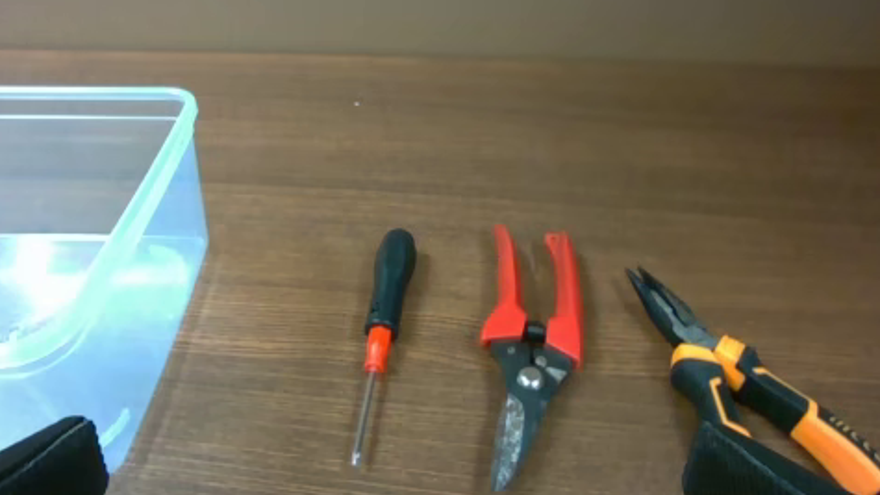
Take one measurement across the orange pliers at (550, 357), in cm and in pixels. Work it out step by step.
Physical size ≈ 4.2 cm
Endpoints: (495, 357), (580, 357)
Apparent size = 580 − 495 = 85 px
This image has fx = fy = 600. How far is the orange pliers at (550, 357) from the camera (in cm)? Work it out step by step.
Depth = focal length × physical size ÷ apparent size = 600 × 4.2 ÷ 85 = 29.6 cm
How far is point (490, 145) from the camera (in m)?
0.469
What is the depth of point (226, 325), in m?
0.324
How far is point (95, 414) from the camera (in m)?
0.227
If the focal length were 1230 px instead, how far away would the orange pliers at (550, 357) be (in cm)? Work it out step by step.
Depth = focal length × physical size ÷ apparent size = 1230 × 4.2 ÷ 85 = 60.8 cm
